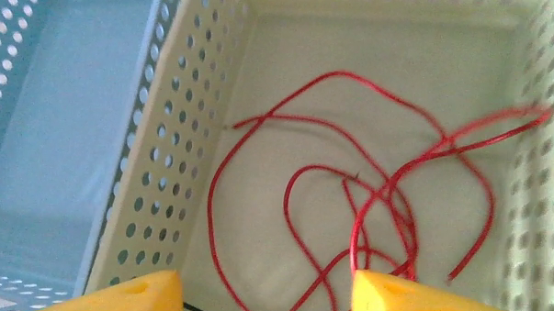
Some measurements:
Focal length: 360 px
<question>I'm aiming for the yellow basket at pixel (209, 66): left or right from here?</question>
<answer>Left.</answer>
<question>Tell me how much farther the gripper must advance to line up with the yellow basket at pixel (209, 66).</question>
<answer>Approx. 18.1 cm.</answer>
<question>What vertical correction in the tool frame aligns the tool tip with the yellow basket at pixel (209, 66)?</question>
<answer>Up by 1.8 cm.</answer>
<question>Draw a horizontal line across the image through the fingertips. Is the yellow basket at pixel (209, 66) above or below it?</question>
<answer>Above.</answer>
